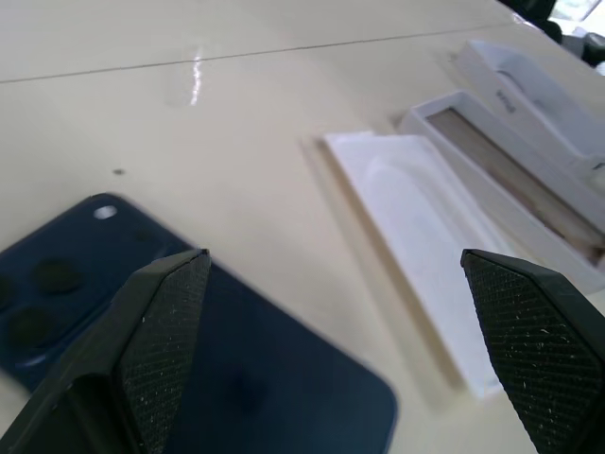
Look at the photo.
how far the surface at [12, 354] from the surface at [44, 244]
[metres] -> 0.040 metres
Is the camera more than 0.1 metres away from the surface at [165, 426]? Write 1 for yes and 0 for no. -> 0
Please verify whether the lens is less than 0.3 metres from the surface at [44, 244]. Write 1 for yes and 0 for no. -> 1
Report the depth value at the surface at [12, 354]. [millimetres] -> 114 millimetres
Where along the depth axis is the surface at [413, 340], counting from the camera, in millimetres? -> 176 millimetres
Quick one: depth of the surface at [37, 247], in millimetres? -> 134 millimetres
